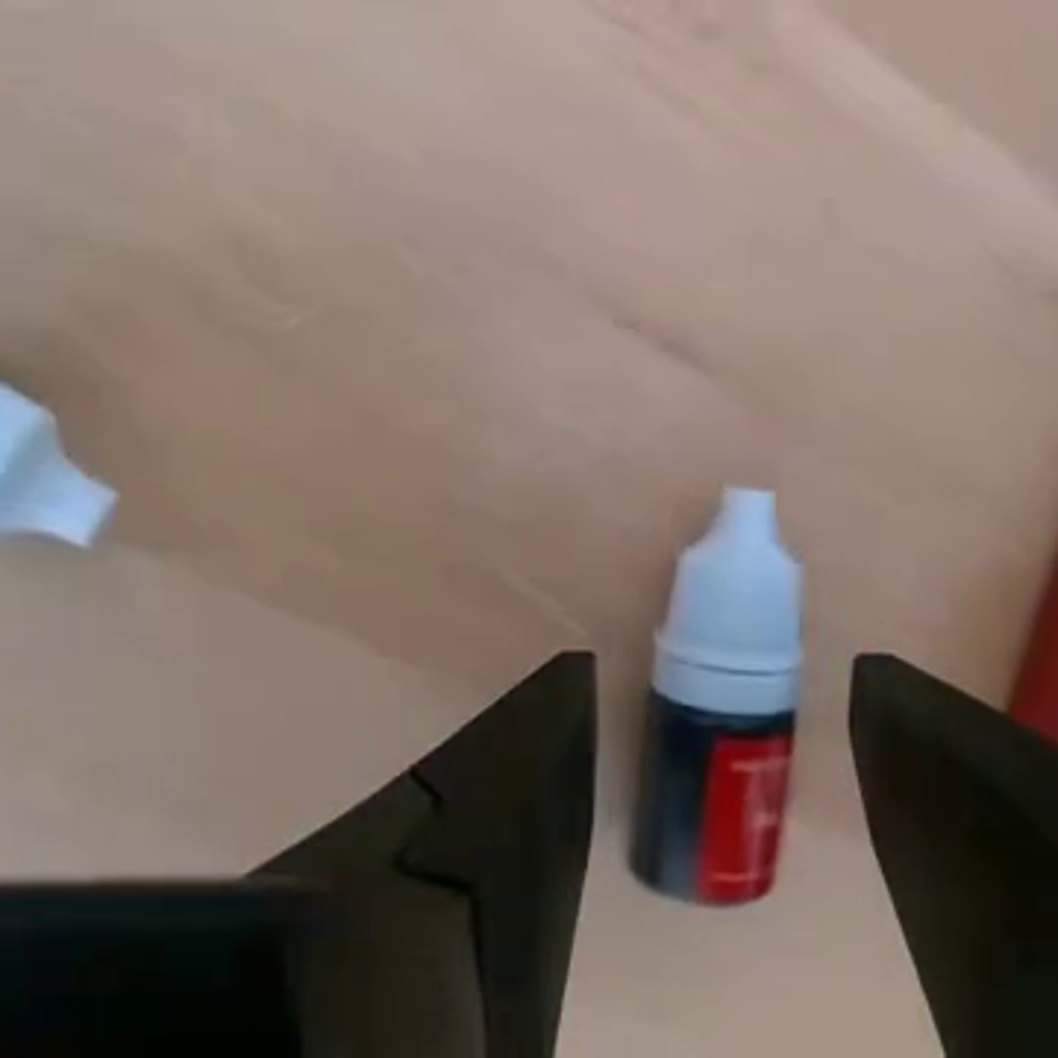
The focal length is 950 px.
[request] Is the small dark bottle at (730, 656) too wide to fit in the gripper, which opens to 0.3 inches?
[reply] Yes.
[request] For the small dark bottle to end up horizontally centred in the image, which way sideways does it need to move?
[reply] Left.
